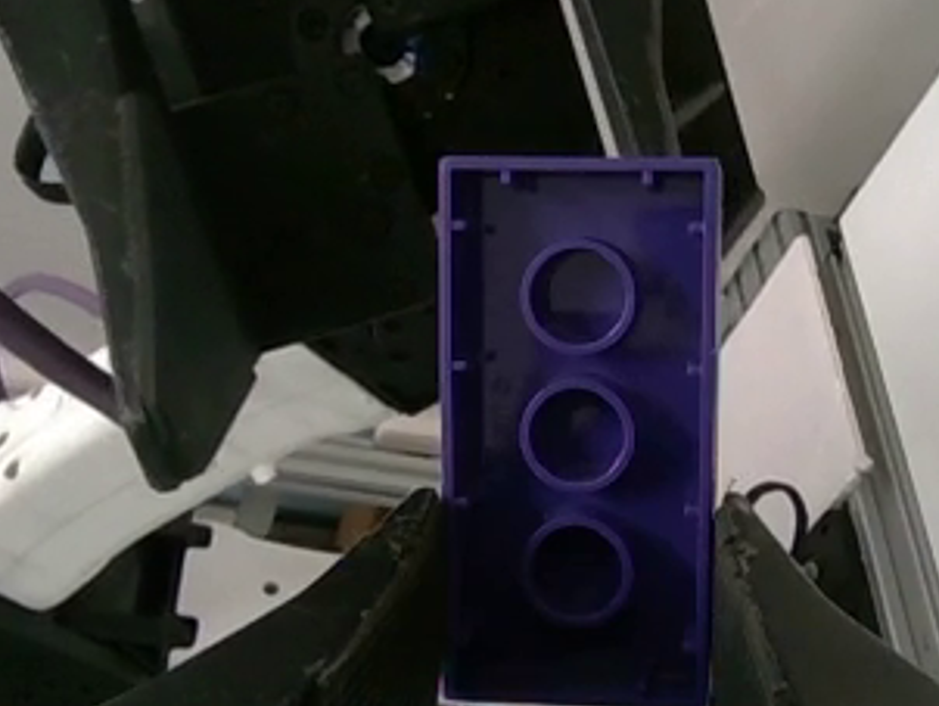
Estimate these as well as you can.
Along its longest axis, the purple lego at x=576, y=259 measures 6.3 centimetres.
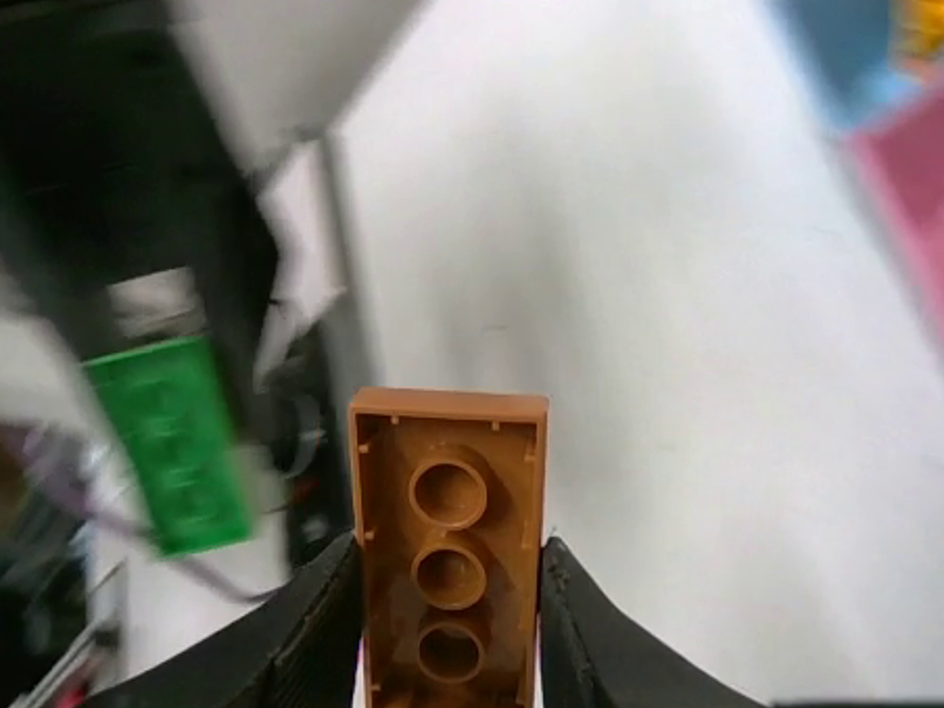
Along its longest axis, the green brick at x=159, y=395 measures 6.4 centimetres.
